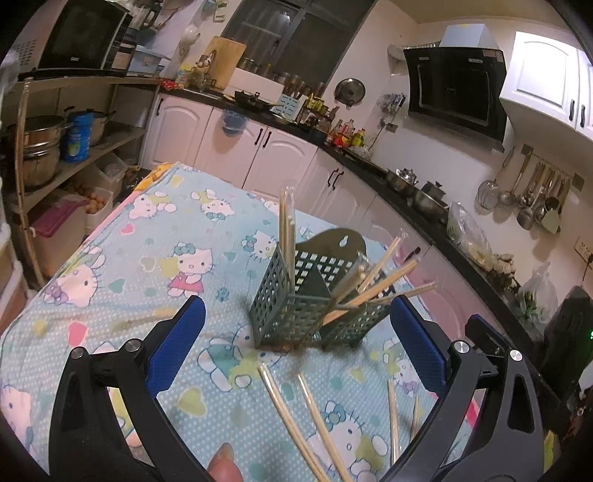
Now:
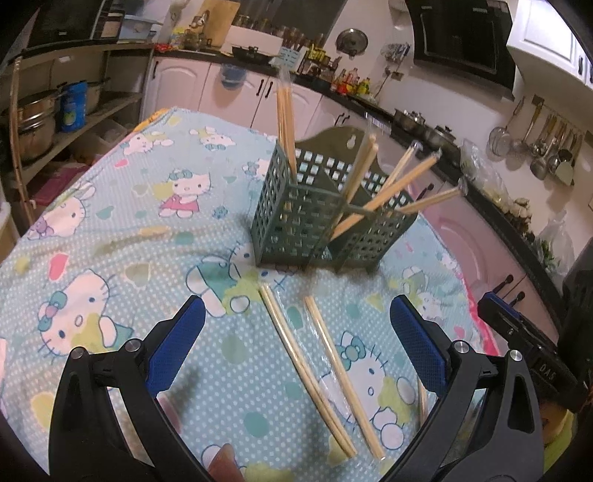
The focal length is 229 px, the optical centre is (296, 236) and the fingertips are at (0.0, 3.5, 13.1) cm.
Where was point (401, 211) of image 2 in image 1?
[383, 300]
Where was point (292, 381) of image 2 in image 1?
[285, 440]
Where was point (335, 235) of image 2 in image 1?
[325, 322]
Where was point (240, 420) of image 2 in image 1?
[246, 469]
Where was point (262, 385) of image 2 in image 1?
[262, 443]
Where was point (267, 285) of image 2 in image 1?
[265, 365]
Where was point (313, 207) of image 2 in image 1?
[307, 308]
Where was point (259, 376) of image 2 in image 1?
[259, 436]
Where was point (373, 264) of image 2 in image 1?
[356, 341]
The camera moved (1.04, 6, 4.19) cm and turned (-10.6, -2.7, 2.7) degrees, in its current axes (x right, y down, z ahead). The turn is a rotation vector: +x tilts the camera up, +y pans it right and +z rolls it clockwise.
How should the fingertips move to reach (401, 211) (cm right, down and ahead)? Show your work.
In image 1: (383, 300)
Lens distortion: too large to triangulate
Estimated depth ≈ 25.1 cm
Right of the camera ≈ 12.5 cm
Down from the camera ≈ -3.0 cm
Offset = (right, down, depth) − fingertips = (12.5, -3.0, 25.1) − (0.0, 3.5, 13.1) = (12.5, -6.5, 12.0) cm
Is that point where the fingertips would close? no
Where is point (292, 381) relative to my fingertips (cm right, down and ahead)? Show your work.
In image 1: (285, 440)
Lens distortion: significant, but it mostly cancels in the depth
With the camera's turn undone = (285, 440) rotated by (10.6, 2.7, -2.7) degrees = (304, 374)
Parallax in x = 304 − 292 = 12 px
Pixels from centre = 304 − 296 = 8 px
Depth = (focal length × move right − pixels from centre × move ahead) / parallax = (229 × 1.04 − 8 × 4.19) / 12 = (238.16 − 33.52) / 12 = 204.64 / 12 = 17.1 cm
Right of the camera ≈ -0.3 cm
Down from the camera ≈ 12.7 cm
Offset = (right, down, depth) − fingertips = (-0.3, 12.7, 17.1) − (0.0, 3.5, 13.1) = (-0.3, 9.2, 4.0) cm
Is that point where the fingertips would close? no
